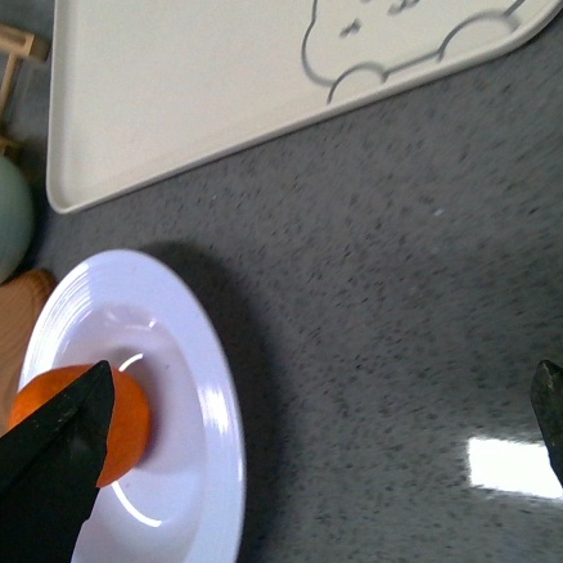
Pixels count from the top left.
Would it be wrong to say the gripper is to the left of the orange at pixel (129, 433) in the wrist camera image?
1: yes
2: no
1
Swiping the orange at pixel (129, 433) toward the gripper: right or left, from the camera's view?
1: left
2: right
2
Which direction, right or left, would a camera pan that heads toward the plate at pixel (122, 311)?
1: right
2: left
2
